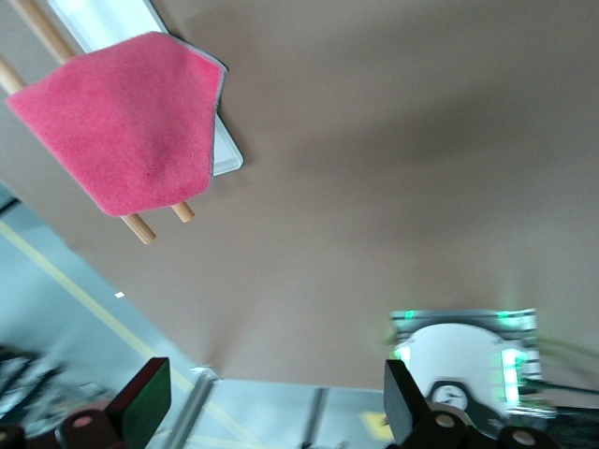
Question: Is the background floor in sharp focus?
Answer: No, the floor area looks hazy and soft.

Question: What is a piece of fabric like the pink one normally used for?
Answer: Wiping and cleaning surfaces

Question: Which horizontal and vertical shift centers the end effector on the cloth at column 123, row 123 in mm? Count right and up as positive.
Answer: [-150, +142]

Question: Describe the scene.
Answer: A tan or grayish surface fills most of the view, with a bright pink fabric piece lying over two wooden rods and a pale, flat tray-like object. A white device with glowing green lights sits at the lower right, and dark gripper fingers reach in from the bottom edge. A bluish floor with a yellow line is visible beyond the surface.

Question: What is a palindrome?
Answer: It is a word or phrase that reads the same forwards and backwards, such as "level".

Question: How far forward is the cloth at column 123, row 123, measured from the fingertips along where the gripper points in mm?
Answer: 171

